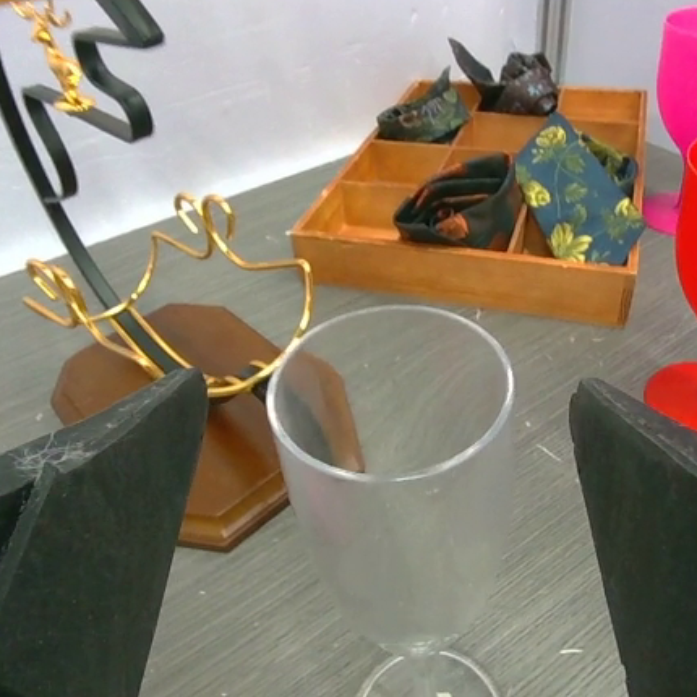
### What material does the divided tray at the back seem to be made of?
Wood

### What forward distance along the tool axis separates the fingertips from the compartmented wooden tray at (477, 273)?
23.9 centimetres in the pointing direction.

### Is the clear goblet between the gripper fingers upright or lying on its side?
Upright

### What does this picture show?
A gripper's dark fingers are on either side of a clear goblet on a grey table, with a gold and black metal stand, a wooden tray of rolled patterned fabric, and pink and red goblets nearby.

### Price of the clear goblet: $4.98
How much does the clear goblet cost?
The clear goblet costs $4.98.

### Tell me the sideways distance I'd have to cover to line up with the compartmented wooden tray at (477, 273).
6.0 centimetres to the right to line up with the compartmented wooden tray at (477, 273).

